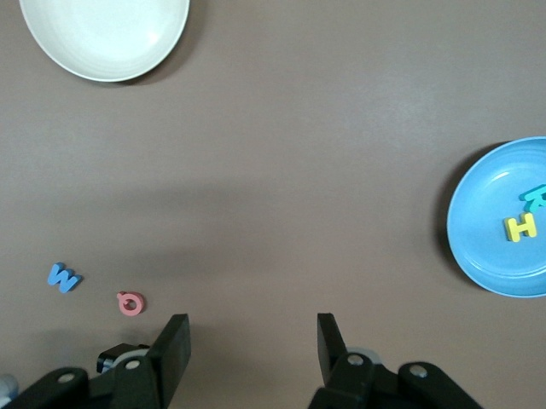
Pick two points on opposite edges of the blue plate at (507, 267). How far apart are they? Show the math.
Real size ≈ 17.9 cm
Edge pixels: (496, 148), (496, 292)
Size in pixels = 292 − 148 = 144 px
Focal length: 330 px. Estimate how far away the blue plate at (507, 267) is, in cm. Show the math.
Distance from the camera = focal length × real size / size in pixels = 330 × 17.9 / 144 = 41.0 cm
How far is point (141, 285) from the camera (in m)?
0.456
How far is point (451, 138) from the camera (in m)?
0.405
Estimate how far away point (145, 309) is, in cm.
46.1
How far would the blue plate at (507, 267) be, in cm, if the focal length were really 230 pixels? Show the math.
Distance from the camera = focal length × real size / size in pixels = 230 × 17.9 / 144 = 28.6 cm
